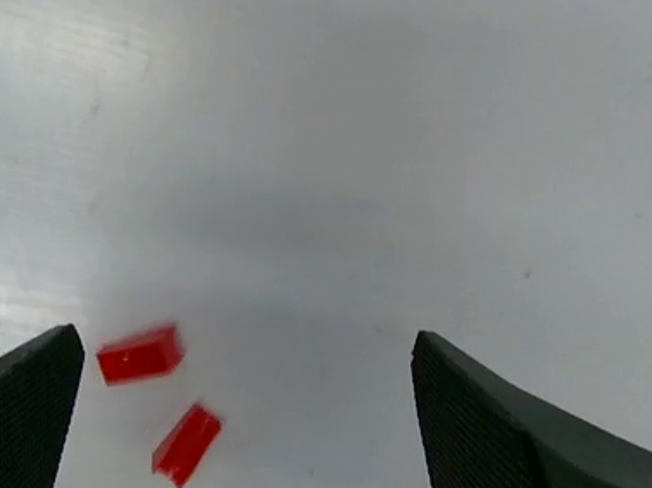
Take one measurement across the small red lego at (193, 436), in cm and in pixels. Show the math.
Real span ~ 3.5 cm
Edge pixels: (164, 475), (212, 412)
Apparent span = sqrt((212 - 164)**2 + (475 - 412)**2) = 79 px
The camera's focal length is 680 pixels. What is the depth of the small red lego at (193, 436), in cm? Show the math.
Distance from the camera = focal length * real span / apparent span = 680 * 3.5 / 79 = 30.1 cm
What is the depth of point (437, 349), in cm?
13.1
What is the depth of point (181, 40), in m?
0.284
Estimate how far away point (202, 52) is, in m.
0.286
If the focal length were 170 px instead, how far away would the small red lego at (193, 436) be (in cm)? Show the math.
Distance from the camera = focal length * real span / apparent span = 170 * 3.5 / 79 = 7.5 cm
